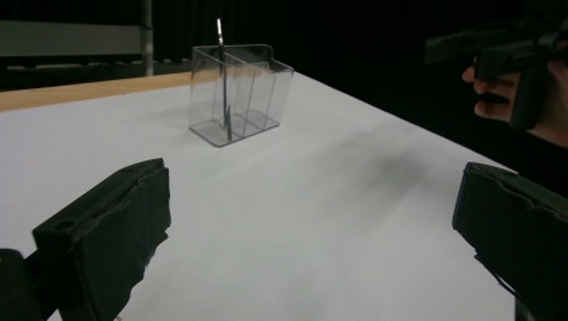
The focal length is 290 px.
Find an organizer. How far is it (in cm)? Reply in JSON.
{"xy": [241, 83], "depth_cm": 32.6}
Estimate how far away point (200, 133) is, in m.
0.362
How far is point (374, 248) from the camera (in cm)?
27.1
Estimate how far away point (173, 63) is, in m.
2.357
